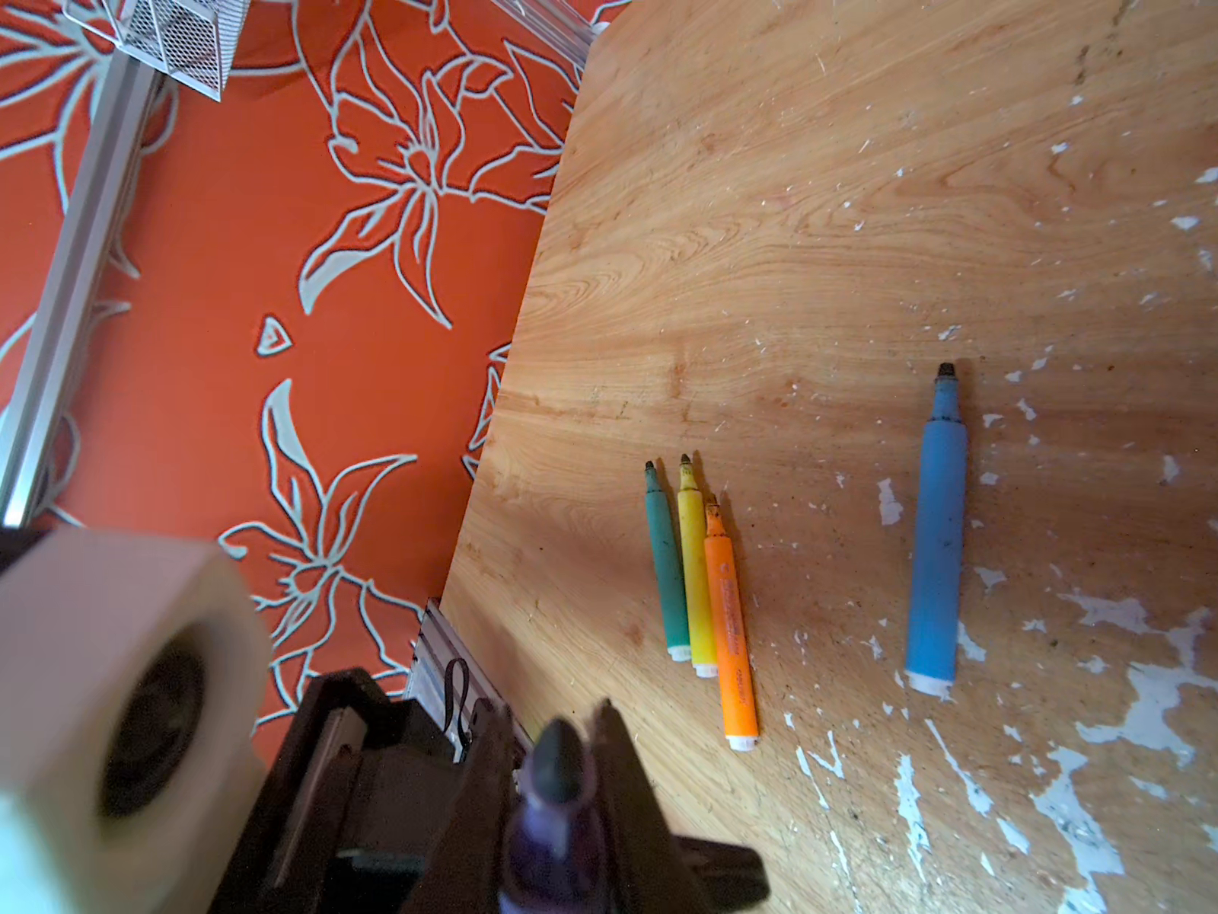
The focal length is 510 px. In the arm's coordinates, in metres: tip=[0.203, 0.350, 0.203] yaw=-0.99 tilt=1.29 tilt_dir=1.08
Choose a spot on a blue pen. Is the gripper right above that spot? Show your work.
Blue pen: at (936, 546)
Going straight down, the gripper lands at: (548, 734)
Error right in the picture ~ 0.007 m
Error up in the picture ~ 0.064 m
Picture right, in the arm's axes = (cos(yaw), sin(yaw)) = (cos(-0.99), sin(-0.99)) = (0.549, -0.836)
Picture up, in the arm's axes = (-sin(yaw), cos(yaw)) = (0.836, 0.549)
Move = error right * picture right + error up * picture up = 0.007 * (0.549, -0.836) + 0.064 * (0.836, 0.549) = (0.057, 0.029) m
Goal = tip + move = (0.203, 0.350) + (0.057, 0.029) = (0.260, 0.379) m
Length of the move = sqrt(0.057**2 + 0.029**2) = 0.064 m
Lined up (within 0.02 m)? 0.064 >= 0.02, so no
